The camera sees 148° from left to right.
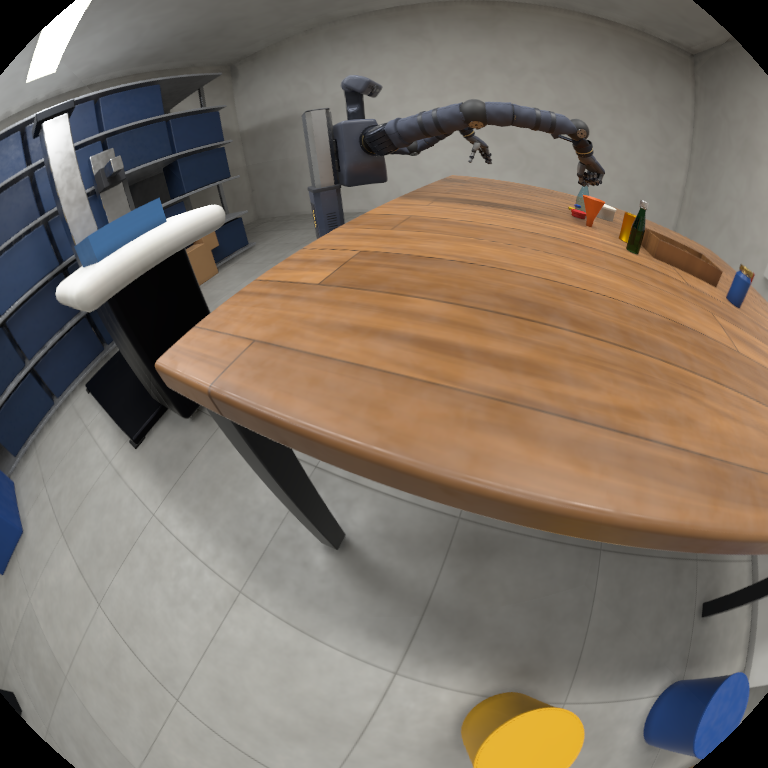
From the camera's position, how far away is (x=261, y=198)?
4.587m

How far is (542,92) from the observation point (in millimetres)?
1949

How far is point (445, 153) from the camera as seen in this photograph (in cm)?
308.8

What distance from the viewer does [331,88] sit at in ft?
9.043

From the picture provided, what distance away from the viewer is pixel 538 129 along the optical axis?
0.531 meters

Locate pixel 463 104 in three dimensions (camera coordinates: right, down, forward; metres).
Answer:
(0.218, -0.766, 0.536)

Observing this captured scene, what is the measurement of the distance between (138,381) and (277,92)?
490.6 cm

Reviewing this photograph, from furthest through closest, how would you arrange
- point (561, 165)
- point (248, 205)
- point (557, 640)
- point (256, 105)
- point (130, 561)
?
point (248, 205) → point (256, 105) → point (561, 165) → point (130, 561) → point (557, 640)

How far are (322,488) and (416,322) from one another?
0.954 metres

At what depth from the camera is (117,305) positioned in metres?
0.799

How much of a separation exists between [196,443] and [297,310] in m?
1.298

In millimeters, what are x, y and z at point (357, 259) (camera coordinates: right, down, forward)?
(-44, -209, 467)

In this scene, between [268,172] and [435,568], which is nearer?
[435,568]

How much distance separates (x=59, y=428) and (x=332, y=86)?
5.272 metres

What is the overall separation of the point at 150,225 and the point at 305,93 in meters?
4.326

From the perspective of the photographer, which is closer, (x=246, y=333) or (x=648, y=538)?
(x=648, y=538)

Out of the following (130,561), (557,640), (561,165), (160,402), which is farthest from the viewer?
(561,165)

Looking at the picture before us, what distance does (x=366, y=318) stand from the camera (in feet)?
1.094

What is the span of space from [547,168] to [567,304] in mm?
3969

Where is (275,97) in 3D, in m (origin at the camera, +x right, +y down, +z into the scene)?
(-1.776, -4.690, 3.000)

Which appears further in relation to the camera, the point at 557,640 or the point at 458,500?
the point at 557,640

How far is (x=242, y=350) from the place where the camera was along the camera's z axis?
12.23 inches

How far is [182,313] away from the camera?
3.658ft
